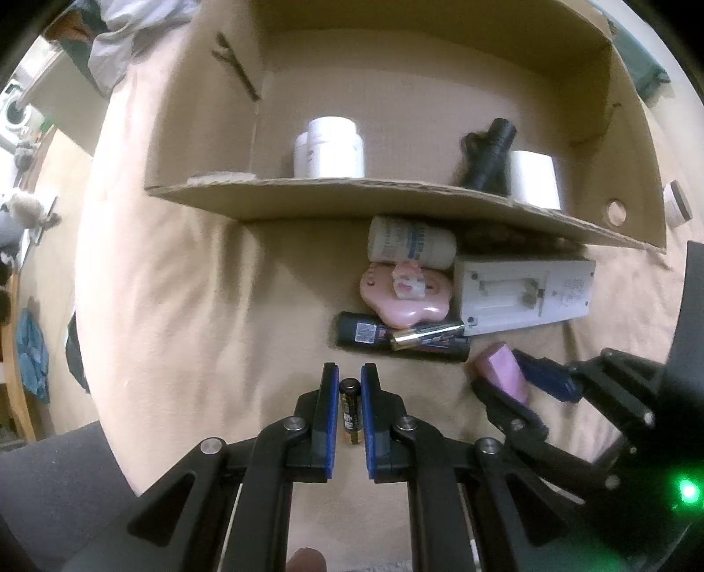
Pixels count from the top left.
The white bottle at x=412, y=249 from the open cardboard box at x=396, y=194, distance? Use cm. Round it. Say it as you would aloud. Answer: Six centimetres.
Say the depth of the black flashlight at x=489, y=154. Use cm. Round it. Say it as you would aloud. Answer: Fourteen centimetres.
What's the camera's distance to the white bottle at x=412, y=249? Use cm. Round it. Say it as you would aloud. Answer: Fourteen centimetres.
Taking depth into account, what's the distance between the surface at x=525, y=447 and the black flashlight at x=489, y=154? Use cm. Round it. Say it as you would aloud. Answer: Seventeen centimetres.
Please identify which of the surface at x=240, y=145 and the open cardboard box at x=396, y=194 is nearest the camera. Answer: The open cardboard box at x=396, y=194.
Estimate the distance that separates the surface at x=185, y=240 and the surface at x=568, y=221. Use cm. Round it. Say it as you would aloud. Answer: Twenty centimetres.
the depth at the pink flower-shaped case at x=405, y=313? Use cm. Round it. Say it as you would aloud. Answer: Fourteen centimetres.
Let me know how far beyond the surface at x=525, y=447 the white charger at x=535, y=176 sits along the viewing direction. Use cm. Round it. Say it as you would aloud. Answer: Eight centimetres.
